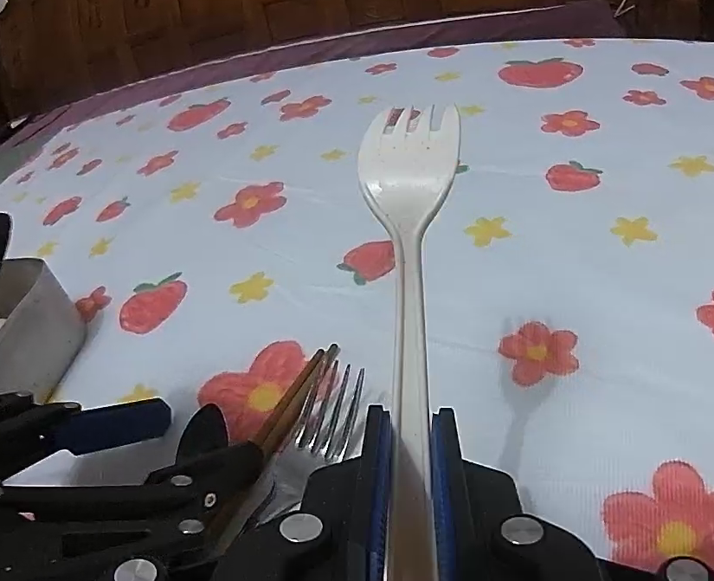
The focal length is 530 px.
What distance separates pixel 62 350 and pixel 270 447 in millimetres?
165

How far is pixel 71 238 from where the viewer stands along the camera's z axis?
43.4 cm

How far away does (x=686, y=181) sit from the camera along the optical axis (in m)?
0.28

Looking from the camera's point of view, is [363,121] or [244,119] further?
[244,119]

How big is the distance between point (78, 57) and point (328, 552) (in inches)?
74.24

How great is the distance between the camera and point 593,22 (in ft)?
2.80

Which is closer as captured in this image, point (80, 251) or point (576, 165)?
point (576, 165)

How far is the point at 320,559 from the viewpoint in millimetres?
75

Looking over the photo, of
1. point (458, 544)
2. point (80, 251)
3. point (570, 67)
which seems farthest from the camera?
point (570, 67)

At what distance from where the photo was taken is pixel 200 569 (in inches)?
2.90

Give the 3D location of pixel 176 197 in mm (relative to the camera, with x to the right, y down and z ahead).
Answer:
(-152, -77, 425)

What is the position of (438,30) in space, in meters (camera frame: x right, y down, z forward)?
(0.156, -0.529, 0.986)

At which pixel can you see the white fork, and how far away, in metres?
(408, 194), 0.160 metres

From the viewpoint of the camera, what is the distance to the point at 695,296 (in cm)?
21.3

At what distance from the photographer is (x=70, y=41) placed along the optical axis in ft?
4.84

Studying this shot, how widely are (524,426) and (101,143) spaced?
64.6 centimetres

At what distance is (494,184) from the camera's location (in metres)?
0.32

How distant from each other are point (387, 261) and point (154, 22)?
144.2cm
